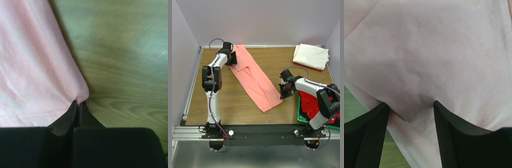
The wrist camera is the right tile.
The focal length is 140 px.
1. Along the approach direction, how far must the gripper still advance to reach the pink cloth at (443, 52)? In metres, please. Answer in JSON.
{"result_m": 0.032}
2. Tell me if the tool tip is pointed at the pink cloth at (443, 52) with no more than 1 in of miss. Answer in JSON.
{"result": false}
